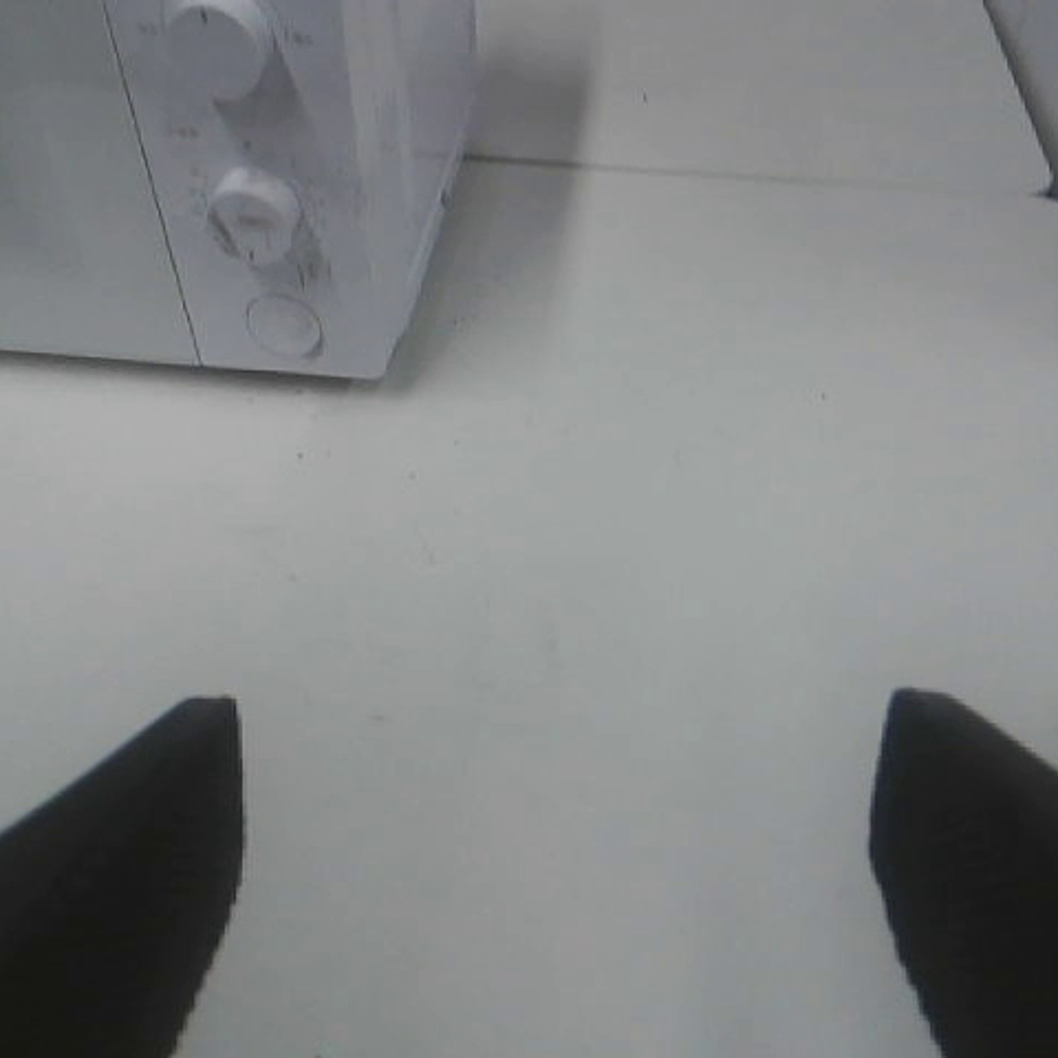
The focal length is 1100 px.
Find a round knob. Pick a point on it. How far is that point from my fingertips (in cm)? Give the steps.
Where the fingertips would meet: pixel (561, 771), depth ~ 12.0 cm
Round knob: pixel (219, 42), depth ~ 41.3 cm
Ahead = object depth - fingertip depth = 41.3 - 12.0 = 29.3 cm
Right of the fingertips ~ -12.7 cm
Down from the fingertips ~ -19.6 cm
Distance = sqrt(ahead**2 + right**2 + down**2) = sqrt(29.3**2 + (-12.7)**2 + (-19.6)**2) = 37.5 cm
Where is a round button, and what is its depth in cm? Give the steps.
Location: (283, 325)
Edges: (247, 326), (320, 326)
Size in the image = 320 - 247 = 73 px
True size ~ 3.6 cm
Distance = focal length * true size / size in the image = 1100 * 3.6 / 73 = 54.2 cm
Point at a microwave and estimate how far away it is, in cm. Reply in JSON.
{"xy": [155, 181], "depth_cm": 47.7}
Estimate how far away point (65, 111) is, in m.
0.459
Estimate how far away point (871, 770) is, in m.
0.421
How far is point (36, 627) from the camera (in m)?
0.458
